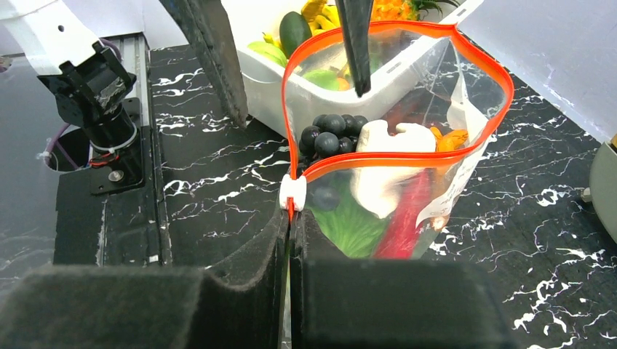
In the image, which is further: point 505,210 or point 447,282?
point 505,210

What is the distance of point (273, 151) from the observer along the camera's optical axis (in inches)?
19.22

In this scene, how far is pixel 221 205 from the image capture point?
0.426 m

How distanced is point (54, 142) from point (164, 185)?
0.204 m

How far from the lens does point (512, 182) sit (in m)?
0.470

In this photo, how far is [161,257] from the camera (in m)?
0.378

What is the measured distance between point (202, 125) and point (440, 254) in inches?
15.96

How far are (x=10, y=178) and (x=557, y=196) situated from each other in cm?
78.6

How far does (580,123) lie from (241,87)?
66.8 cm

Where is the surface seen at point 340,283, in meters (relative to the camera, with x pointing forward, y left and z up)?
(0.032, -0.003, -0.011)

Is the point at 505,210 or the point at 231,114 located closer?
the point at 231,114

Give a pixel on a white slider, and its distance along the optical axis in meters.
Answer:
(292, 193), 0.134 meters

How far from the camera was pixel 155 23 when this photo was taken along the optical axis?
667mm

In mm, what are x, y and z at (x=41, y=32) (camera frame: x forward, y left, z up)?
(328, 281, 153)

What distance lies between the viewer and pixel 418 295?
0.103 ft

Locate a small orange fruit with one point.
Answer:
(450,138)

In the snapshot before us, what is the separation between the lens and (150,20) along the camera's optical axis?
2.176 feet

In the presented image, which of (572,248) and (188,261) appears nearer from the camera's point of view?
(188,261)

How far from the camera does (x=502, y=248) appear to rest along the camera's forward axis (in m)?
0.402
